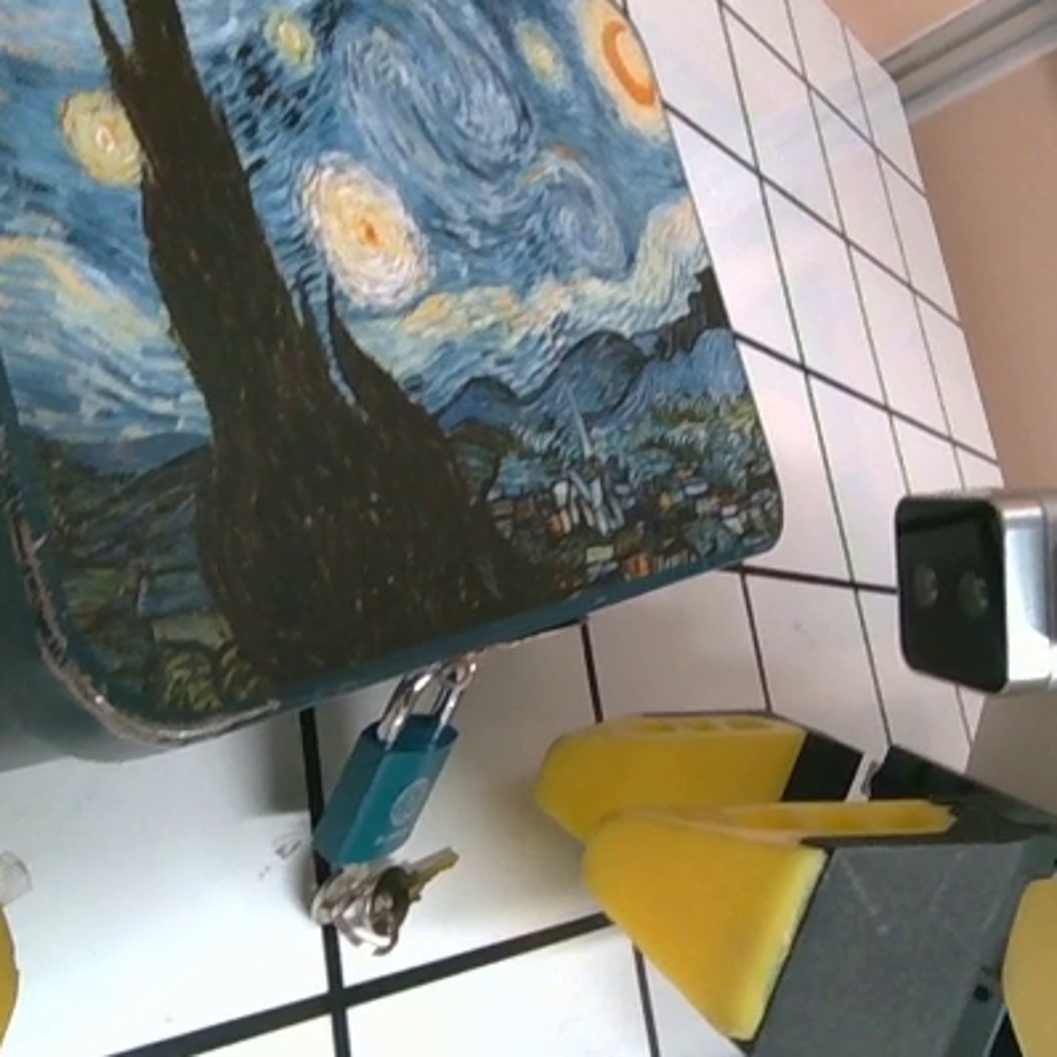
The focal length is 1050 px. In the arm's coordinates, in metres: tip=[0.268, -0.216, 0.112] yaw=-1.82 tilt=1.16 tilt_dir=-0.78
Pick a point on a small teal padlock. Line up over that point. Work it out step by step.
Small teal padlock: pixel (402, 752)
Where the gripper would land: (282, 949)
Gap right in the picture ≈ 0.051 m
Gap up in the picture ≈ 0.038 m
Picture right, in the arm's axes = (cos(yaw), sin(yaw)) = (cos(-1.82), sin(-1.82)) = (-0.247, -0.969)
Picture up, in the arm's axes = (-sin(yaw), cos(yaw)) = (0.969, -0.247)
Move = gap right × picture right + gap up × picture up = 0.051 × (-0.247, -0.969) + 0.038 × (0.969, -0.247) = (0.024, -0.059) m
New position = tip + move = (0.268, -0.216) + (0.024, -0.059) = (0.292, -0.275) m
Distance to move = √(0.024² + (-0.059)²) = 0.064 m
Lined up already (within 0.02 m)? 0.064 ≥ 0.02, so no
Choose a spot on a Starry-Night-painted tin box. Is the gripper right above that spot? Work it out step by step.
Starry-Night-painted tin box: pixel (224, 327)
Where the gripper would land: (282, 949)
Gap right in the picture ≈ -0.020 m
Gap up in the picture ≈ 0.069 m
Picture right, in the arm's axes = (cos(yaw), sin(yaw)) = (cos(-1.82), sin(-1.82)) = (-0.247, -0.969)
Picture up, in the arm's axes = (-sin(yaw), cos(yaw)) = (0.969, -0.247)
Move = gap right × picture right + gap up × picture up = -0.020 × (-0.247, -0.969) + 0.069 × (0.969, -0.247) = (0.072, 0.002) m
New position = tip + move = (0.268, -0.216) + (0.072, 0.002) = (0.340, -0.214) m
Distance to move = √(0.072² + 0.002²) = 0.072 m
Lined up (within 0.02 m)? 0.072 ≥ 0.02, so no
